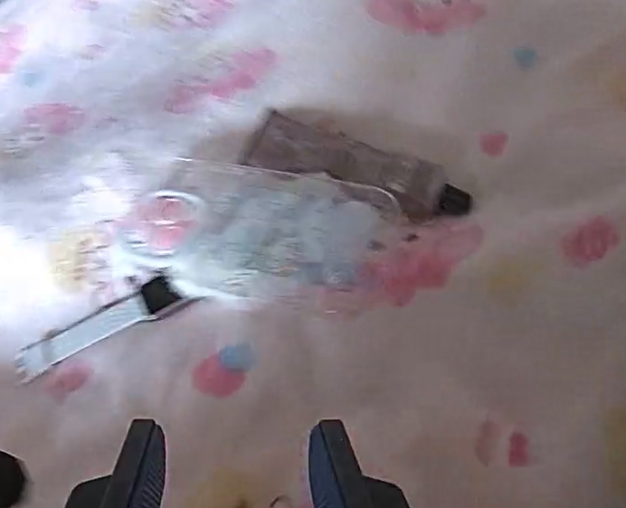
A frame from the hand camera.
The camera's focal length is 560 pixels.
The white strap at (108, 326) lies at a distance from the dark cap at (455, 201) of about 21.1 centimetres.
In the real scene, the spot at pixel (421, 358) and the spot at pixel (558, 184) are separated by 12.6 centimetres, point to point.
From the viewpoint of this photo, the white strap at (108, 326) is 30.9 centimetres away.
